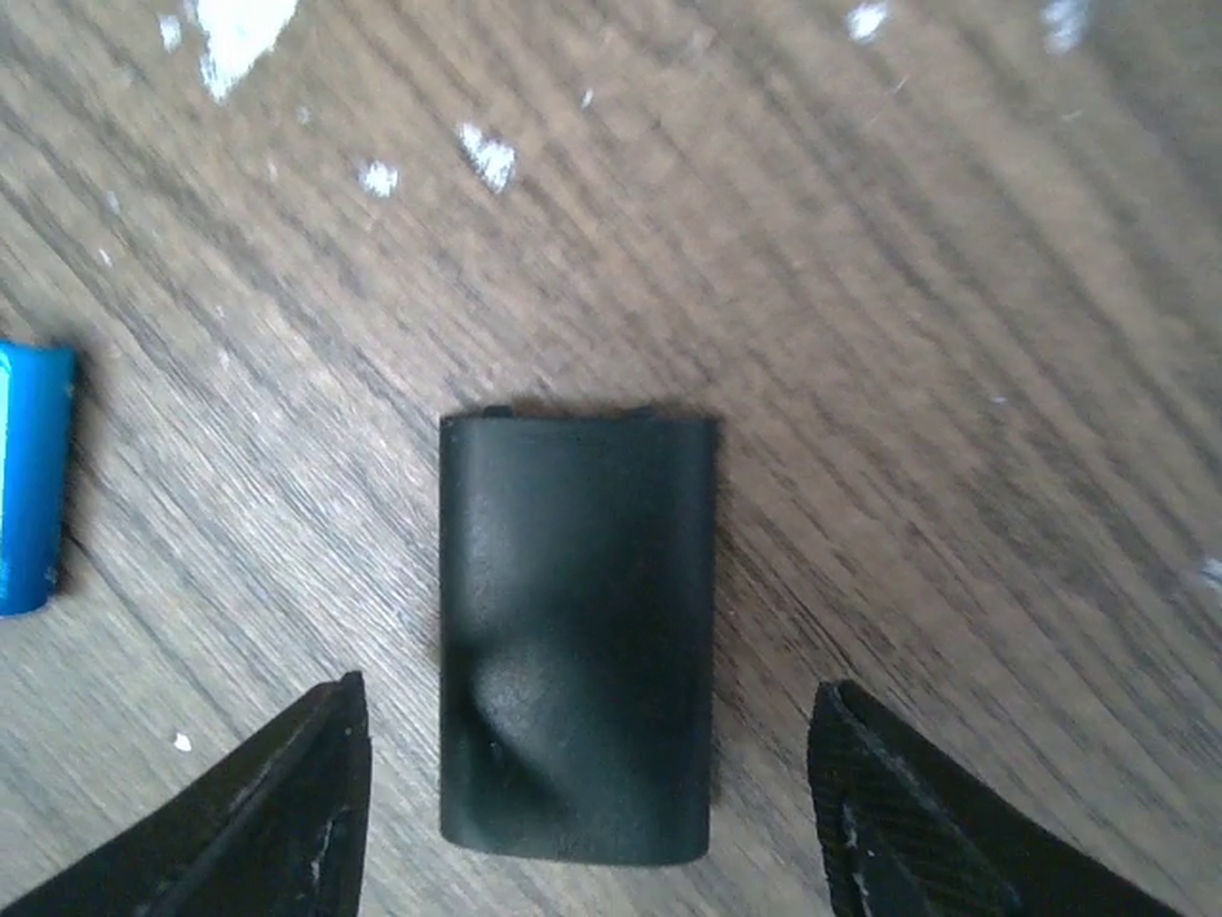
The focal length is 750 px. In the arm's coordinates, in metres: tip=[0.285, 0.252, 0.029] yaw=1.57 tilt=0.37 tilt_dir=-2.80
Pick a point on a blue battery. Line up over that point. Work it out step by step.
Blue battery: at (35, 373)
Where the gripper would land: (626, 704)
Offset right in the picture ≈ -0.090 m
Offset up in the picture ≈ 0.045 m
Picture right, in the arm's axes = (cos(yaw), sin(yaw)) = (cos(1.57), sin(1.57)) = (0.001, 1.000)
Picture up, in the arm's axes = (-sin(yaw), cos(yaw)) = (-1.000, 0.001)
Move = offset right · picture right + offset up · picture up = -0.090 · (0.001, 1.000) + 0.045 · (-1.000, 0.001) = (-0.045, -0.090) m
Target = tip + move = (0.285, 0.252) + (-0.045, -0.090) = (0.240, 0.162) m
Distance to move = √((-0.045)² + (-0.090)²) = 0.101 m
Already lined up (within 0.02 m)? 0.101 ≥ 0.02, so no
